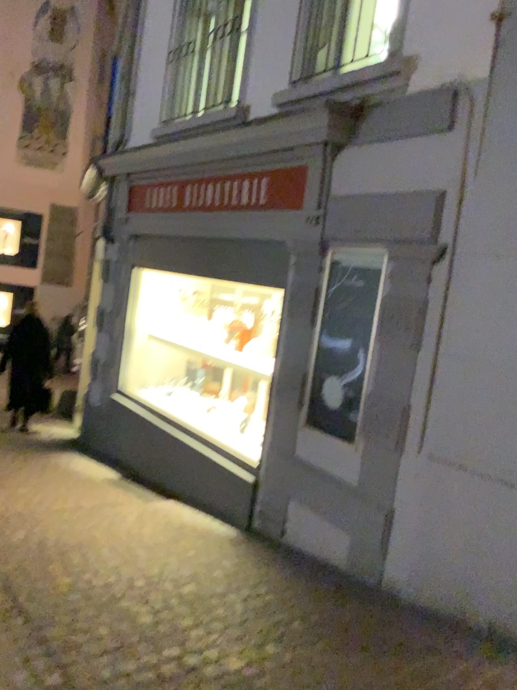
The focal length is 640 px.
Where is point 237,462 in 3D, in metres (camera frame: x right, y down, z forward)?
(-0.16, 0.89, 4.86)

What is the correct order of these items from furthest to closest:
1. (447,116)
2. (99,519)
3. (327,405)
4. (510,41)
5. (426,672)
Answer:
(99,519)
(327,405)
(447,116)
(510,41)
(426,672)

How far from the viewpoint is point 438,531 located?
121 inches

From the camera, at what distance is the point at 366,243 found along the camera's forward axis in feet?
11.7

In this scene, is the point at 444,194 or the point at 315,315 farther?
the point at 315,315

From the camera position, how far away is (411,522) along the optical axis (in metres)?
3.18

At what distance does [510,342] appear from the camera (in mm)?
2872

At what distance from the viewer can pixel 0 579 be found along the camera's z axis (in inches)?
129

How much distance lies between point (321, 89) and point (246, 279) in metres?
1.42

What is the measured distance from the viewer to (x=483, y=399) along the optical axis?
2.96 metres

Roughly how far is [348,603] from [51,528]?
2017 millimetres

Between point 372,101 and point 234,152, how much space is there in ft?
4.31

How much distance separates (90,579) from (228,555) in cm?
84

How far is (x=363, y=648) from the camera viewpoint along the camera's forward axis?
8.82 ft

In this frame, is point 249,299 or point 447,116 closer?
point 447,116

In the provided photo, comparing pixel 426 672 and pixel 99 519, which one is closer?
pixel 426 672

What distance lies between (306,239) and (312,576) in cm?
202

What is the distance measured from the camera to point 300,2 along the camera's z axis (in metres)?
4.25

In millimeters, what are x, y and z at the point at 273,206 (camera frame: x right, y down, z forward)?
(103, -942, 4333)

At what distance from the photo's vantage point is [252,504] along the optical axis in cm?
425

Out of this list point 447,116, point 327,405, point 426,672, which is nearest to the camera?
point 426,672

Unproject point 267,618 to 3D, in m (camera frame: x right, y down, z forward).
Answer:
(0.04, 1.26, 2.97)

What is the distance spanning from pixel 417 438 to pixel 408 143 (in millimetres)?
1543
